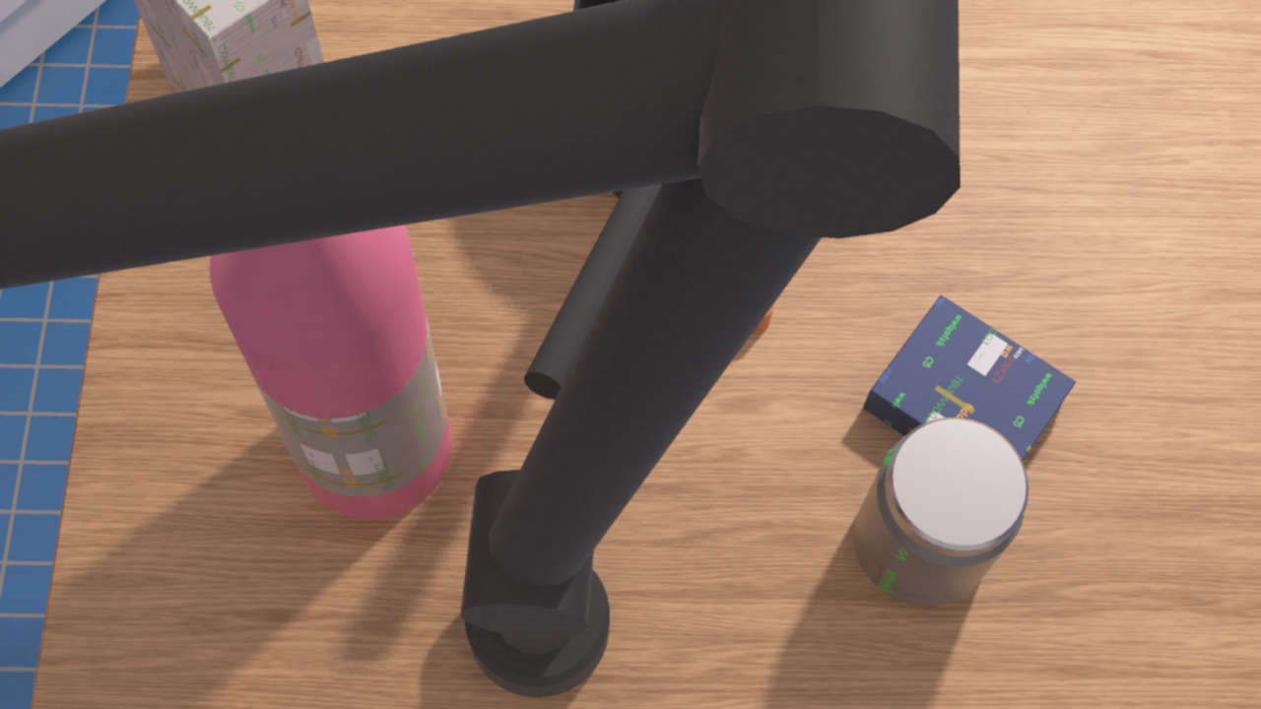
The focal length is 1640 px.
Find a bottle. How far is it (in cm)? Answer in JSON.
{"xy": [343, 364], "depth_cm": 72.1}
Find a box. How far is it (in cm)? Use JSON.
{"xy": [967, 379], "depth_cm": 92.7}
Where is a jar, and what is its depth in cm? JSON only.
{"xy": [941, 511], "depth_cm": 81.5}
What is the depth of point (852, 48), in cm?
34.5
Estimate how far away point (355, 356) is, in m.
0.72
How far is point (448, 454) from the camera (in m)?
0.92
